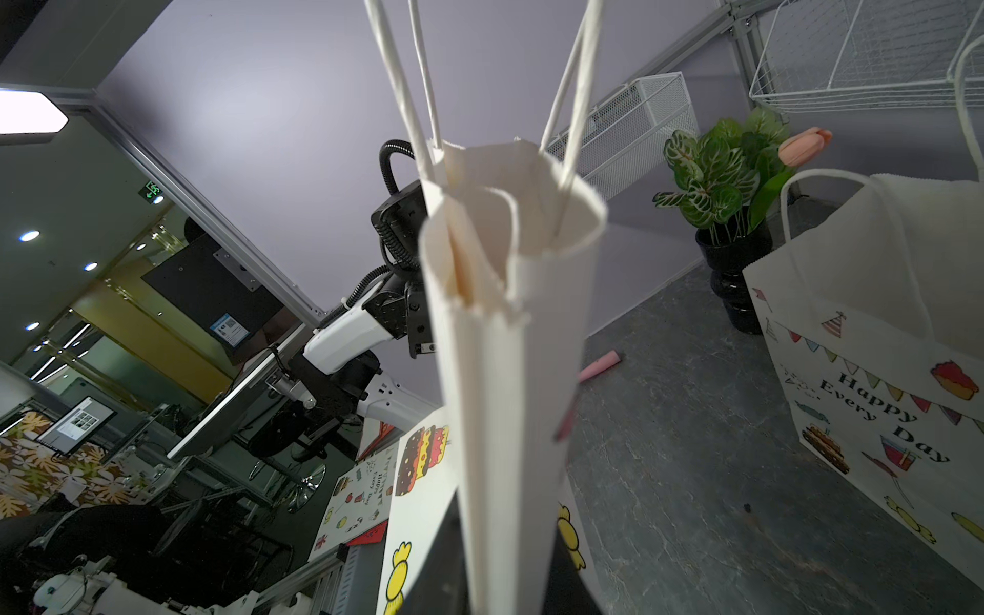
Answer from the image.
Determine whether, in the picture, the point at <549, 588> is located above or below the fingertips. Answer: Below
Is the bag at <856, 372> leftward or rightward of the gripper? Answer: right
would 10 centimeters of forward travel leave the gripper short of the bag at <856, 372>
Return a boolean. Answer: True
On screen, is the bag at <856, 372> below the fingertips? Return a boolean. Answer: False
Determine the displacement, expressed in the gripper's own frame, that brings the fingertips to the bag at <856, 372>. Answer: 28.4 centimeters right, then 8.2 centimeters down, then 15.8 centimeters forward
